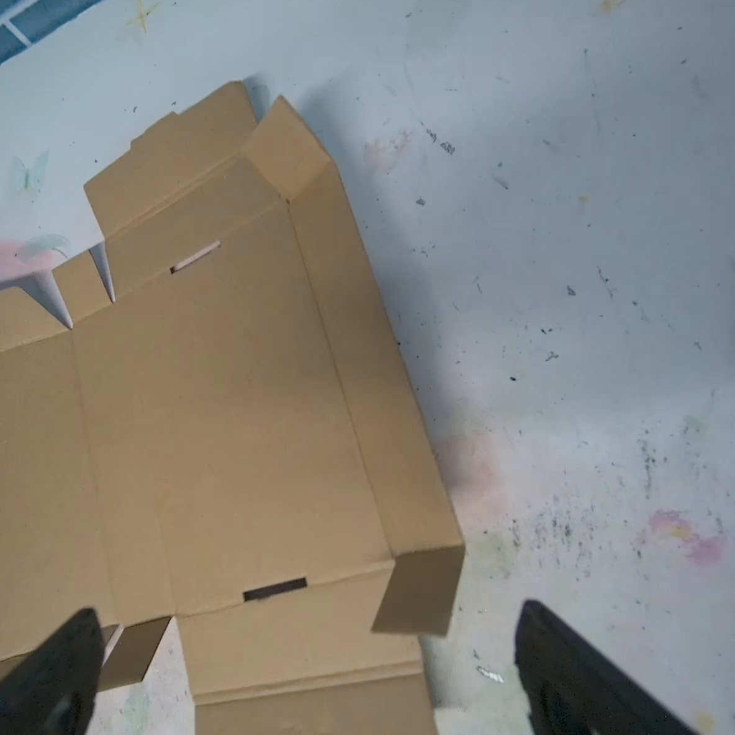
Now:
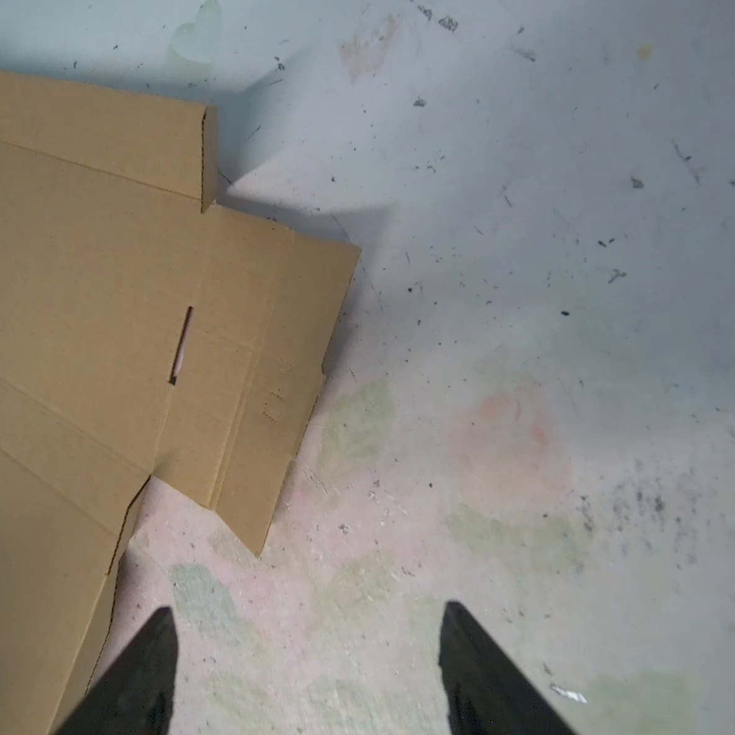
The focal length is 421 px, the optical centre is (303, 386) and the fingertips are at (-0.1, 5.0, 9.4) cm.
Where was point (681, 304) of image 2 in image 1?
[594, 384]
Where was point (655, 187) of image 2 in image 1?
[583, 297]
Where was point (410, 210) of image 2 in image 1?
[404, 281]
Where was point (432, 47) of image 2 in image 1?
[434, 162]
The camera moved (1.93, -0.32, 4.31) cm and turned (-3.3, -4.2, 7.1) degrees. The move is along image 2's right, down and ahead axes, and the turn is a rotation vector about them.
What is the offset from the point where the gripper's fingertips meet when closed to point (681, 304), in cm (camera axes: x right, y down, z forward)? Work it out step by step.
Match in image 1: (594, 384)
Lens distortion: small
Without the rotation = (594, 384) rotated by (3.3, 4.2, -7.1) degrees = (639, 319)
Parallax in x = 639 − 681 = -42 px
Pixels from centre = 639 − 303 = 336 px
Depth = (focal length × move right − pixels from centre × move ahead) ÷ parallax = (421 × 1.93 − 336 × 4.31) ÷ (-42) = (812.53 − 1448.16) ÷ (-42) = -635.63 ÷ (-42) = 15.1 cm
Right of the camera ≈ 13.6 cm
Down from the camera ≈ -2.8 cm
From the fingertips = (right, down, depth) − fingertips = (13.6, -2.8, 15.1) − (-0.1, 5.0, 9.4) = (13.7, -7.8, 5.7) cm
Would the fingertips close on that exact spot? no
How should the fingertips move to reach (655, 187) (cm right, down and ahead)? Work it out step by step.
Match in image 1: (583, 297)
Lens distortion: small, but non-square pixels can throw off triangulation
Estimated depth ≈ 15.4 cm
Right of the camera ≈ 12.9 cm
Down from the camera ≈ -6.9 cm
From the fingertips = (right, down, depth) − fingertips = (12.9, -6.9, 15.4) − (-0.1, 5.0, 9.4) = (13.0, -11.9, 6.0) cm
Would the fingertips close on that exact spot? no
